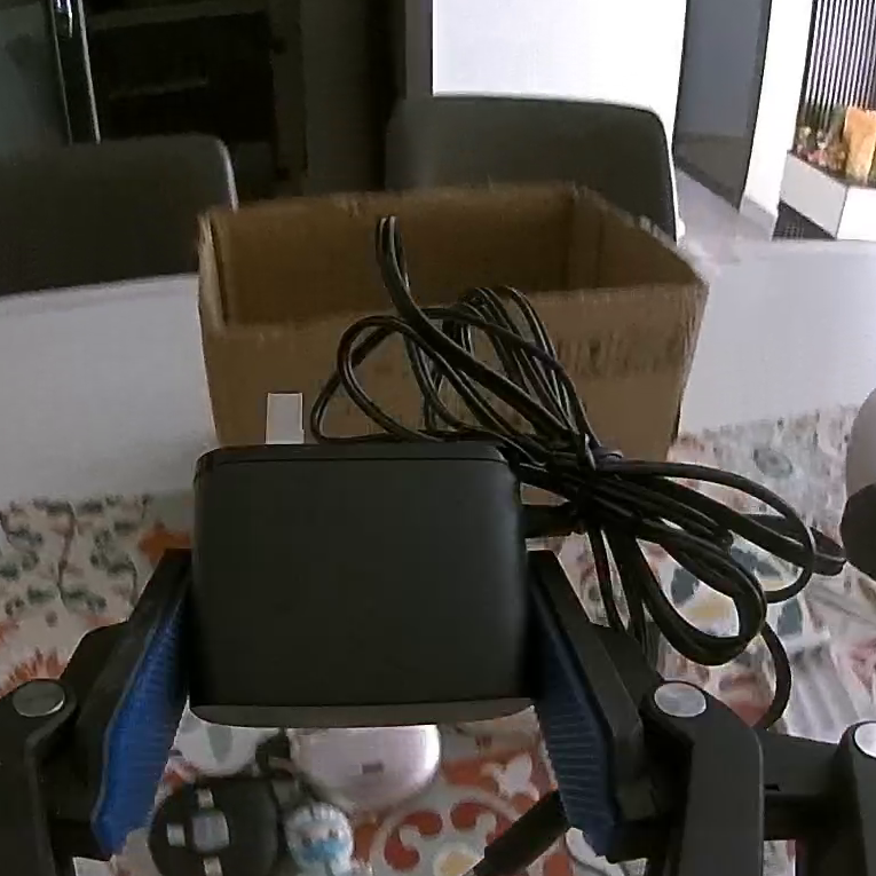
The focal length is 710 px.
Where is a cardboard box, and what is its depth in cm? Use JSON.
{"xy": [292, 268], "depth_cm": 40.2}
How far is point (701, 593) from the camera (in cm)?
34.0
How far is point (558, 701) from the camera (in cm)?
8.8
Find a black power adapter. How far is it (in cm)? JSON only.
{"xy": [355, 573], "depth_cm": 10.1}
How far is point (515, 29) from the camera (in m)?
1.310
